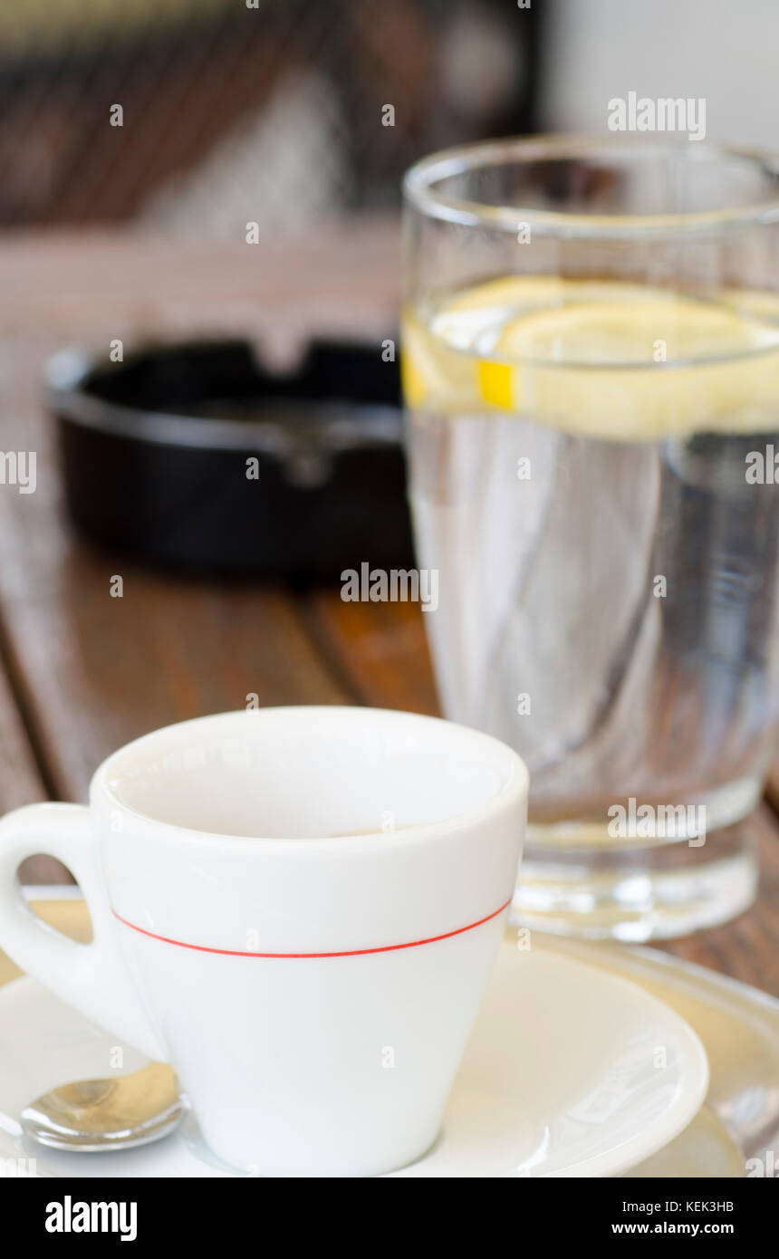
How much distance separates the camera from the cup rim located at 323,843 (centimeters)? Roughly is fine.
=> Approximately 37 cm.
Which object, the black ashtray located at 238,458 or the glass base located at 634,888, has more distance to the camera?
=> Looks like the black ashtray.
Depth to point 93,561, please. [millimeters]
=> The camera is 662 mm from point 93,561.
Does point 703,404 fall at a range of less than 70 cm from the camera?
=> yes
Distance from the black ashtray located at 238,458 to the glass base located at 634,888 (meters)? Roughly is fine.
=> Looks like 0.17 m.
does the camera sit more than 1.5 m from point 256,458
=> no
